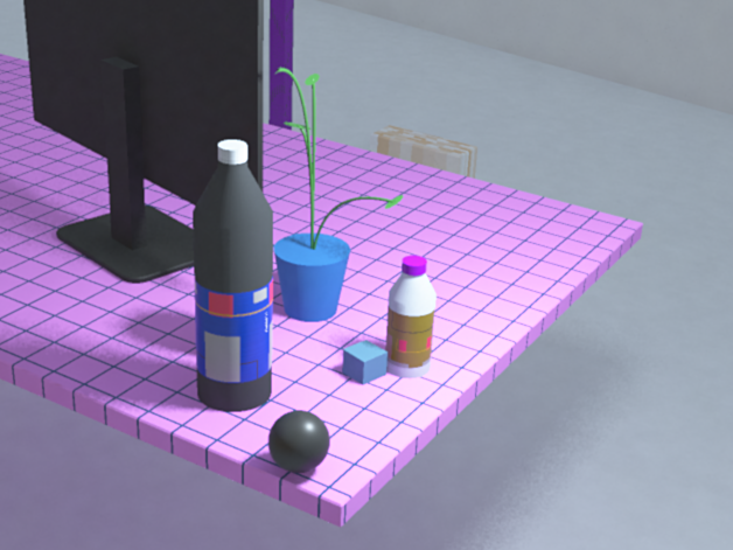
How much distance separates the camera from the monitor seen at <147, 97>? Maybe 1.60 metres.
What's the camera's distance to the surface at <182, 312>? 1.56 metres or so.
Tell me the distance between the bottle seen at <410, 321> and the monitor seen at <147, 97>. 0.51 metres
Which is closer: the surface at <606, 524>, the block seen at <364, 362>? Pretty sure it's the block seen at <364, 362>.
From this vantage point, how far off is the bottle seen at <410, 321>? The camera is 1.39 metres from the bottle seen at <410, 321>.
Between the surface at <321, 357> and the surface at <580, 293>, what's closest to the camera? Closer: the surface at <321, 357>
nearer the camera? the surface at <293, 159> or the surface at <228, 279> The surface at <228, 279> is the nearer one.
